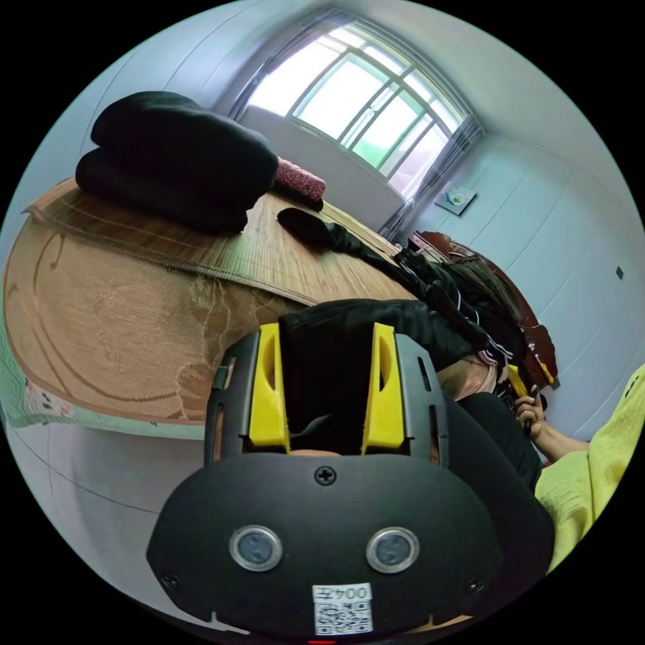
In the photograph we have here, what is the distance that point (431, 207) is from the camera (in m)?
2.379

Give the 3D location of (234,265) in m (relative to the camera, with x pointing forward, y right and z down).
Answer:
(0.184, -0.097, -0.069)

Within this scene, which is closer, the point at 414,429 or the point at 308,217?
the point at 414,429

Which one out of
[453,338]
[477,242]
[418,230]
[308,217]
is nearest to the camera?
[308,217]

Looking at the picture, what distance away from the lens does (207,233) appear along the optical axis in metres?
0.195

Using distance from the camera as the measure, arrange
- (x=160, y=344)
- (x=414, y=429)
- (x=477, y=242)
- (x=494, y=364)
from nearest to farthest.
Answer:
(x=414, y=429), (x=160, y=344), (x=494, y=364), (x=477, y=242)

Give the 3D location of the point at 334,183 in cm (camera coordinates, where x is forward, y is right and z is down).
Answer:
(210.3, 13.5, -194.2)

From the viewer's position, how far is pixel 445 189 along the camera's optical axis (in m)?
2.114

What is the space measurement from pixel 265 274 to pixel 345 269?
0.233 metres

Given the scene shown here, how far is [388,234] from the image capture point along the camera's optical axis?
2.735m

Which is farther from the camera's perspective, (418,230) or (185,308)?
(418,230)

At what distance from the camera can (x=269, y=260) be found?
23.4cm

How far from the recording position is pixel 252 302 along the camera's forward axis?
182 mm

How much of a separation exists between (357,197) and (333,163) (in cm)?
59.1

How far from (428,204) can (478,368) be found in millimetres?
2999

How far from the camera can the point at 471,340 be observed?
2.126 feet

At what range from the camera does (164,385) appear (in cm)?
14.2

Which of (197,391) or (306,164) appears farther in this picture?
(306,164)

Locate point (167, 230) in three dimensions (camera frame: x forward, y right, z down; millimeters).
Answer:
(152, -178, -111)

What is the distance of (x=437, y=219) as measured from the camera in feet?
7.464

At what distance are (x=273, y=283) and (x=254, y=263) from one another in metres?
0.039

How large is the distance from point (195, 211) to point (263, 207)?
0.298 metres

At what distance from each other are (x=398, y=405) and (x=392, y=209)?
10.721 feet
